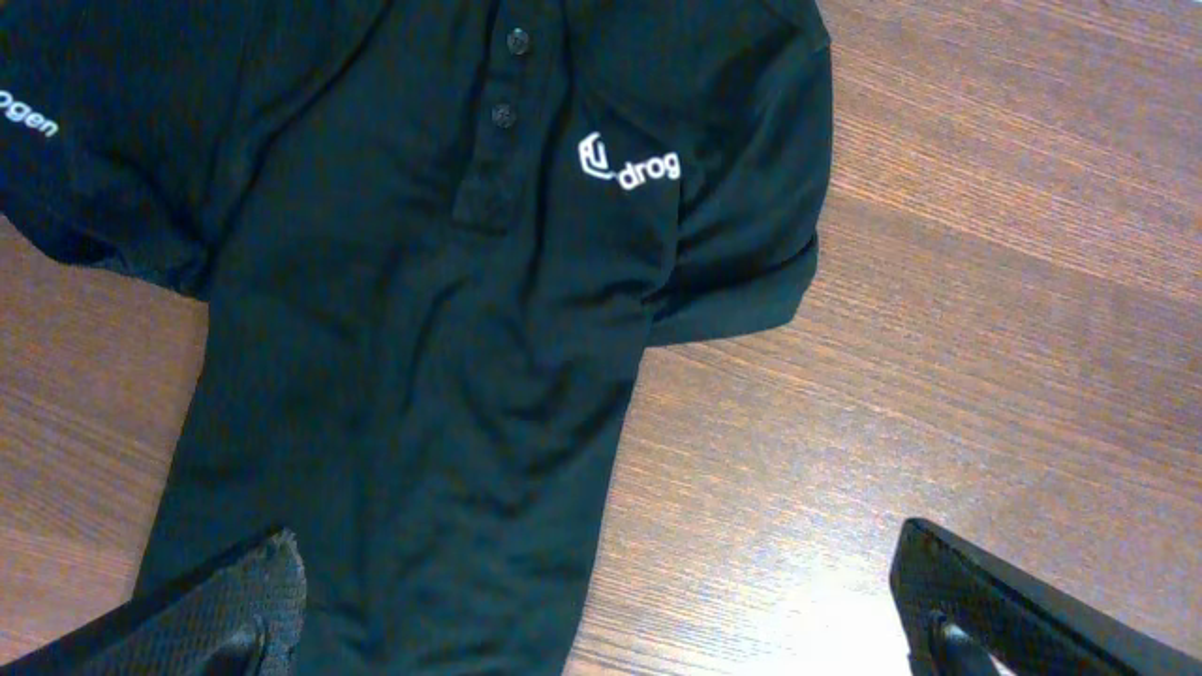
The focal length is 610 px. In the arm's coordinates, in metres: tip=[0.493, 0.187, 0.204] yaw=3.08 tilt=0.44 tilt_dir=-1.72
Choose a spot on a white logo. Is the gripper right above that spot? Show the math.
White logo: pixel (662, 168)
Spot straight below the gripper: (583, 401)
Gap right in the picture ~ 0.035 m
Gap up in the picture ~ 0.111 m
Picture right, in the arm's axes = (cos(yaw), sin(yaw)) = (cos(3.08), sin(3.08)) = (-0.998, 0.062)
Picture up, in the arm's axes = (-sin(yaw), cos(yaw)) = (-0.062, -0.998)
Move = gap right * picture right + gap up * picture up = 0.035 * (-0.998, 0.062) + 0.111 * (-0.062, -0.998) = (-0.042, -0.109) m
New position = tip + move = (0.493, 0.187) + (-0.042, -0.109) = (0.451, 0.078) m
Distance to move = sqrt((-0.042)**2 + (-0.109)**2) = 0.117 m
Lined up (within 0.02 m)? 0.117 >= 0.02, so no
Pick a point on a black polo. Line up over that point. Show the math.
Black polo: pixel (470, 194)
Spot straight below the gripper: (583, 401)
Gap right in the picture ~ -0.053 m
Gap up in the picture ~ 0.098 m
Picture right, in the arm's axes = (cos(yaw), sin(yaw)) = (cos(3.08), sin(3.08)) = (-0.998, 0.062)
Picture up, in the arm's axes = (-sin(yaw), cos(yaw)) = (-0.062, -0.998)
Move = gap right * picture right + gap up * picture up = -0.053 * (-0.998, 0.062) + 0.098 * (-0.062, -0.998) = (0.047, -0.101) m
New position = tip + move = (0.493, 0.187) + (0.047, -0.101) = (0.540, 0.086) m
Distance to move = sqrt(0.047**2 + (-0.101)**2) = 0.111 m
Lined up already (within 0.02 m)? 0.111 >= 0.02, so no
